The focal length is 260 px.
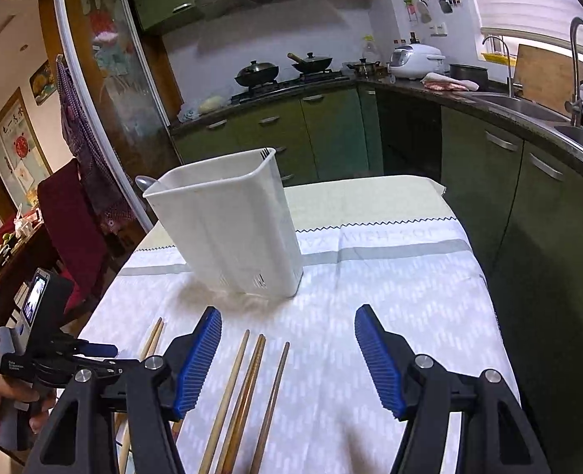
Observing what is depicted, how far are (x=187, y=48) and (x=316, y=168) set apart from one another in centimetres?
150.9

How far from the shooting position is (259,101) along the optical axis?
1.483 metres

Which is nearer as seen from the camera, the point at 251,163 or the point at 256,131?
the point at 251,163

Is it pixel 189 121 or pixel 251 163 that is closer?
pixel 251 163

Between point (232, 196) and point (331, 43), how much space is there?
223.2 cm

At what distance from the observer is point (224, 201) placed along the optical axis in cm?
21.3

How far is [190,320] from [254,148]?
5.089 feet

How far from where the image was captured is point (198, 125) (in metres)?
1.517

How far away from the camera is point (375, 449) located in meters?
0.143

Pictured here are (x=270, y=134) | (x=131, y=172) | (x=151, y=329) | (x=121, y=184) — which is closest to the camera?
(x=151, y=329)

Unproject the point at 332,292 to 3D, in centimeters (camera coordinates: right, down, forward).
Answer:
(4.7, 6.3, 28.5)

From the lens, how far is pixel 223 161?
259mm

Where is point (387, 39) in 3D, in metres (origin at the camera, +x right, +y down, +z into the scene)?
(0.765, -1.571, 1.478)

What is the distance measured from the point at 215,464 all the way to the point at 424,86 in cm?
130.7

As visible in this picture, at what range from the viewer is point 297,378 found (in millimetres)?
213

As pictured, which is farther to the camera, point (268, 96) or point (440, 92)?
point (268, 96)

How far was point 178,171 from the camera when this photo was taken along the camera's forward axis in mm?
277

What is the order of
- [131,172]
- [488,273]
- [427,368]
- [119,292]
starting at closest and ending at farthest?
[427,368] → [119,292] → [488,273] → [131,172]

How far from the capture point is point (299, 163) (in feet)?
5.852

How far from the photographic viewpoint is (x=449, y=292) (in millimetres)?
239

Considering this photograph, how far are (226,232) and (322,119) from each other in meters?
1.594

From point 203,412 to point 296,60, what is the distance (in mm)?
1815

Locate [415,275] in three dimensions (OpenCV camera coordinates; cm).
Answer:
(14.5, 4.3, 27.2)
